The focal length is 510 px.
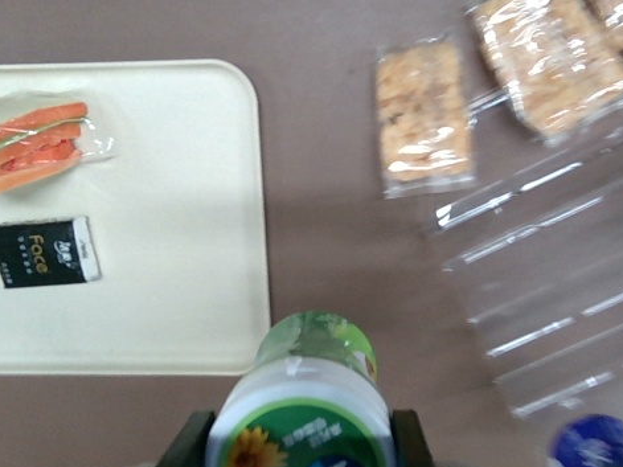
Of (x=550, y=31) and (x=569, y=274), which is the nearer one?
(x=550, y=31)

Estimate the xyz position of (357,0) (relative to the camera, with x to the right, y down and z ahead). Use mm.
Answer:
(35, -174, 386)

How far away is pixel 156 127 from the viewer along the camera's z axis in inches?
16.54

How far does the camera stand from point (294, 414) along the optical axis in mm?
131

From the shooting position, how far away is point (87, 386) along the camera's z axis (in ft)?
1.596

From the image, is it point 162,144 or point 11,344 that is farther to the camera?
point 11,344

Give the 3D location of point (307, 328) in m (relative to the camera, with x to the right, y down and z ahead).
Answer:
(-0.001, 0.037, 0.195)

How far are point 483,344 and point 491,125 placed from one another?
19.0cm

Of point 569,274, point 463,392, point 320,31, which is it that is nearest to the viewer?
point 320,31

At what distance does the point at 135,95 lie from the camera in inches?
16.34

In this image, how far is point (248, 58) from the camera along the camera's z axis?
403 millimetres

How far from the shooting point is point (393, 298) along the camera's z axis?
440mm

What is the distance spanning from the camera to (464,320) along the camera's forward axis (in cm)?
43.8

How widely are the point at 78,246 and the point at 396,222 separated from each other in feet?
0.852

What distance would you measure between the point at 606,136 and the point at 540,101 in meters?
0.082

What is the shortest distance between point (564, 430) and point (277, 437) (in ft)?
0.762

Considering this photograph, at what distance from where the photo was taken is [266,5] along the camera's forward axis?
15.48 inches

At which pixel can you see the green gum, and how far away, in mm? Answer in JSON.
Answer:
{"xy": [300, 458], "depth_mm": 132}
